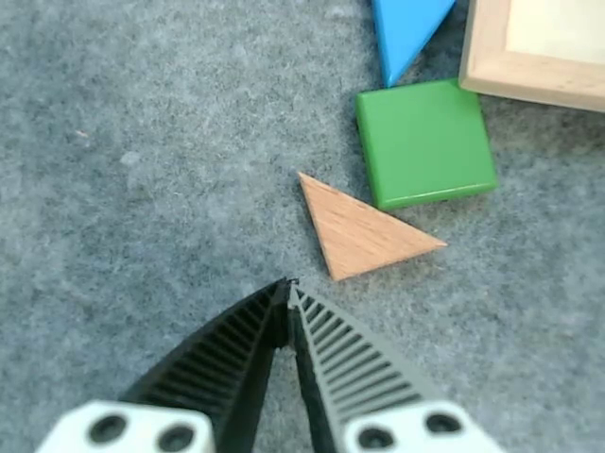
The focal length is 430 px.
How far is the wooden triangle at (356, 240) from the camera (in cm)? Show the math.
Physical span ≈ 2.4 cm
Edge pixels: (337, 280), (373, 207)
Apparent span = √((373 - 337)² + (280 - 207)²) = 81 px
Depth = focal length × physical span / apparent span = 430 × 2.4 / 81 = 12.7 cm
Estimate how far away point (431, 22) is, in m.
0.129
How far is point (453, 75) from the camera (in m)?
0.137
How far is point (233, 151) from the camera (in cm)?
13.8
